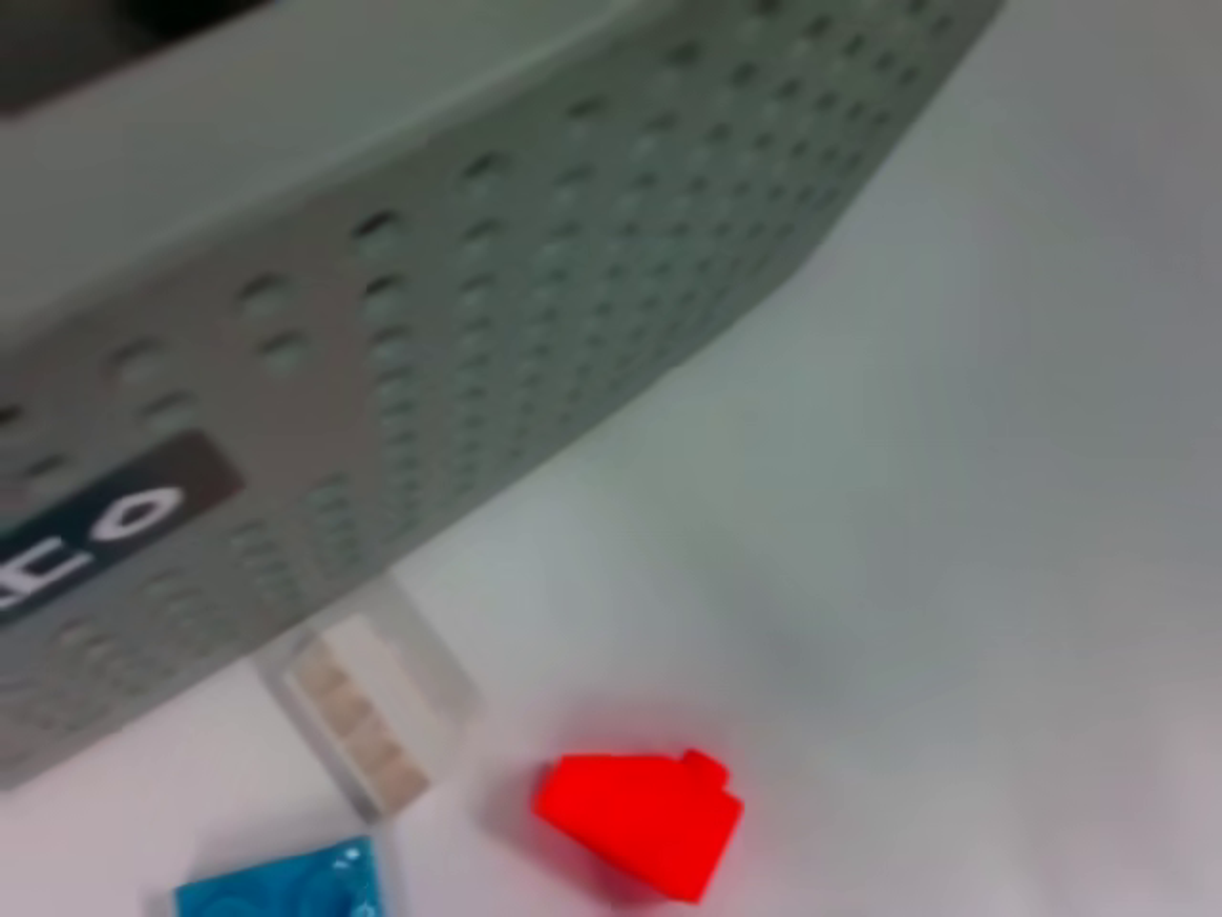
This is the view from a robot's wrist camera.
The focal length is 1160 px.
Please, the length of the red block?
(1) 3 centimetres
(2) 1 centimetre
(1)
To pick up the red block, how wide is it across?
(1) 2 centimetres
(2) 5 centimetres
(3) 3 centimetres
(1)
